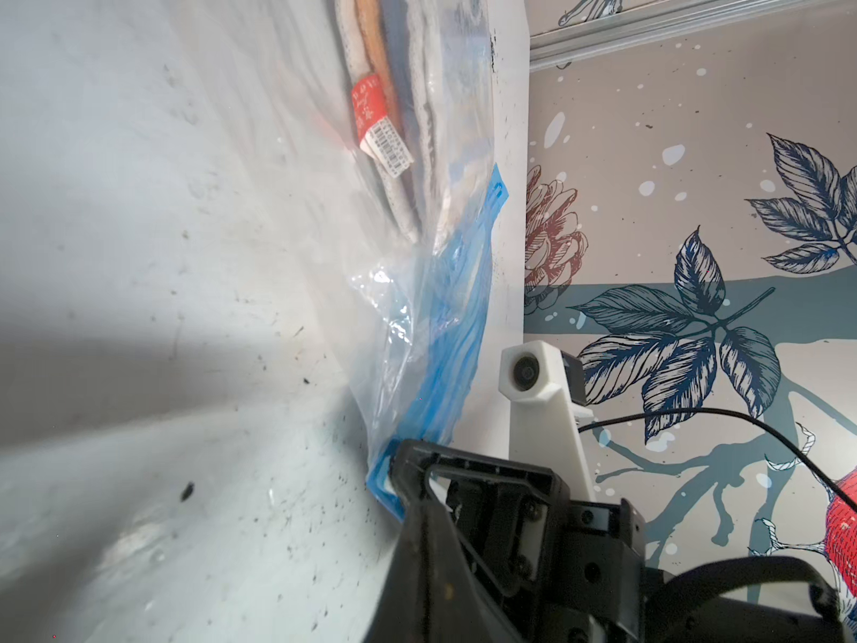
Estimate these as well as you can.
Please state the horizontal and vertical adjustment that aligns the gripper's axis with the red-and-white tag at pixel (381, 143). [meters] Positive means right and down.
Answer: -0.018, -0.079
How big is the gap between the gripper tips and the red tag at pixel (367, 92) in meters?
Answer: 0.146
How much does the wrist need to advance for the fingertips to be even with the red-and-white tag at pixel (381, 143) in meters?
Answer: 0.105
